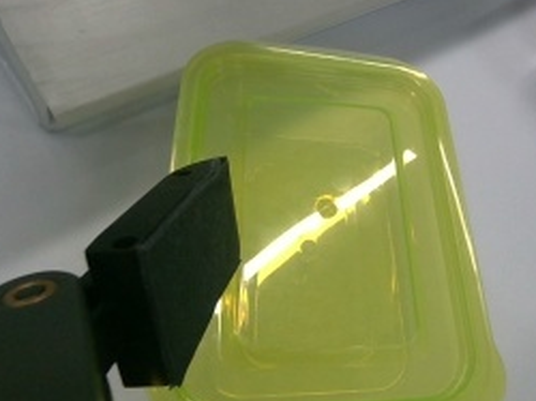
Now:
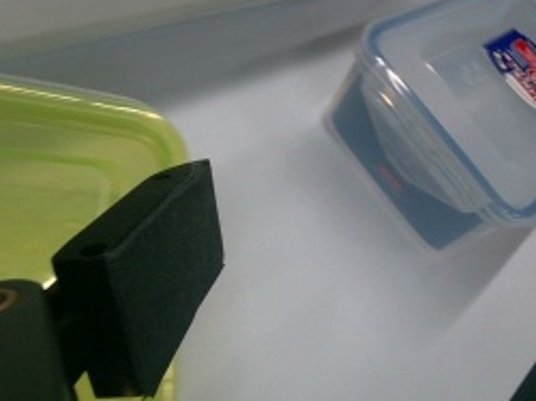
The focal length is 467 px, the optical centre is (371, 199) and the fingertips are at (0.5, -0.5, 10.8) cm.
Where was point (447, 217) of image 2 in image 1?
out of view
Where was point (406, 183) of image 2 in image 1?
out of view
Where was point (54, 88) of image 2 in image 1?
[340, 54]
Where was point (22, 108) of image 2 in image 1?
[320, 69]
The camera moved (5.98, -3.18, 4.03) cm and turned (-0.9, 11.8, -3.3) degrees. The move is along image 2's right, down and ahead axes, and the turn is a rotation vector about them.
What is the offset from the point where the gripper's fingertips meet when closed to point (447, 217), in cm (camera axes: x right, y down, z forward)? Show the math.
In image 1: out of view, so can't triangulate
Depth by eye ≈ 23.7 cm
Right of the camera = (x − centre x) × depth ÷ focal length = (447 − 371) × 23.7 ÷ 467 = 3.9 cm
Down from the camera = (y − centre y) × depth ÷ focal length = (217 − 199) × 23.7 ÷ 467 = 0.9 cm
From the fingertips = (right, down, depth) − fingertips = (3.9, 0.9, 23.7) − (0.5, -0.5, 10.8) = (3.4, 1.4, 12.9) cm
Would closing now pinch that exact spot? no
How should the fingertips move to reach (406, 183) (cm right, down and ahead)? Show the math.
In image 1: out of view, so can't triangulate
Depth by eye ≈ 24.2 cm
Right of the camera = (x − centre x) × depth ÷ focal length = (406 − 371) × 24.2 ÷ 467 = 1.8 cm
Down from the camera = (y − centre y) × depth ÷ focal length = (183 − 199) × 24.2 ÷ 467 = -0.8 cm
From the fingertips = (right, down, depth) − fingertips = (1.8, -0.8, 24.2) − (0.5, -0.5, 10.8) = (1.3, -0.3, 13.4) cm
Would closing now pinch that exact spot? no
